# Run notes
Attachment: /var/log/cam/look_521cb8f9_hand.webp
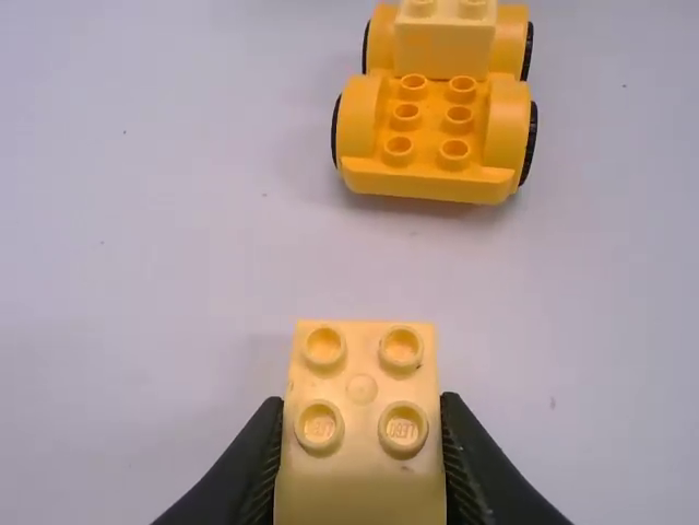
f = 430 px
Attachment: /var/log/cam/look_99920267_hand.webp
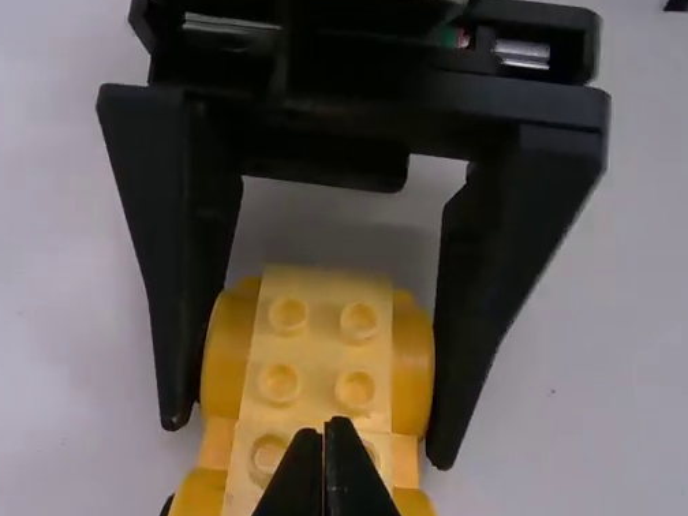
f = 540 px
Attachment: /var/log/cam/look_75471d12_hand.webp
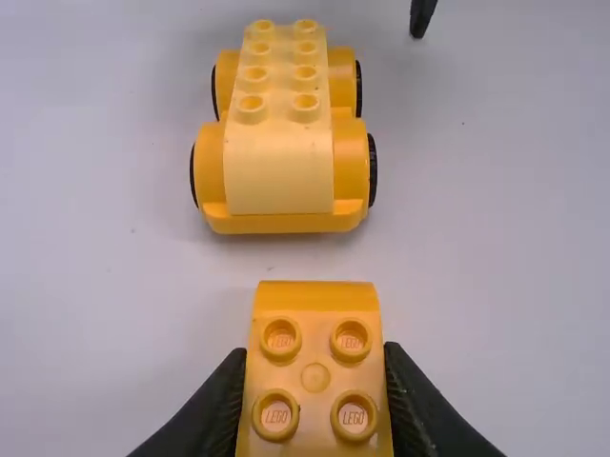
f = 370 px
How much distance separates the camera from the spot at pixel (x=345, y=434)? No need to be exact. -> Relative to the camera, the spot at pixel (x=345, y=434) sits at a depth of 8 cm.
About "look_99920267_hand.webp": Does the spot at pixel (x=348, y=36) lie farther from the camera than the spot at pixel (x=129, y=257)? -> no
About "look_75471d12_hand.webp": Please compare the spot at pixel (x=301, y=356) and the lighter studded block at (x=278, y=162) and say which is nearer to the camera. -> Of the spot at pixel (x=301, y=356) and the lighter studded block at (x=278, y=162), the one in front from the camera's view is the spot at pixel (x=301, y=356).
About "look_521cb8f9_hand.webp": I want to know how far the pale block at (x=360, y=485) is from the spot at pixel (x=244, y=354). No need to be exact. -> The vector from the pale block at (x=360, y=485) to the spot at pixel (x=244, y=354) has a length of 5 cm.
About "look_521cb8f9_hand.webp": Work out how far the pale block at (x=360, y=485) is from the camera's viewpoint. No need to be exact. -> The camera is separated from the pale block at (x=360, y=485) by 8 cm.
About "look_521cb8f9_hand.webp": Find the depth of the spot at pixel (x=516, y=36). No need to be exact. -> Relative to the camera, the spot at pixel (x=516, y=36) sits at a depth of 14 cm.
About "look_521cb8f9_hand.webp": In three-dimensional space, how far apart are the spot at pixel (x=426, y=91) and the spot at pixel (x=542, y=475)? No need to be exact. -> Straight-line distance, the spot at pixel (x=426, y=91) to the spot at pixel (x=542, y=475): 12 cm.
